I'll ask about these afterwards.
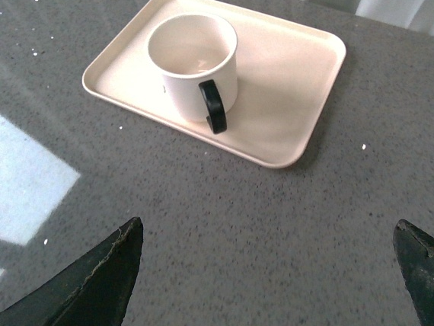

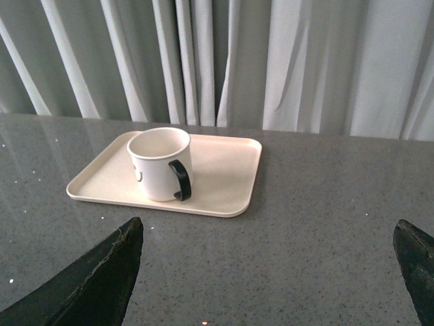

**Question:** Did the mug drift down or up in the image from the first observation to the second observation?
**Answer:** down

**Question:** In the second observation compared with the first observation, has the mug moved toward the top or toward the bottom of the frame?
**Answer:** toward the bottom

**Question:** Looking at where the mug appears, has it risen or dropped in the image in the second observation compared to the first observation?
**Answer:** dropped

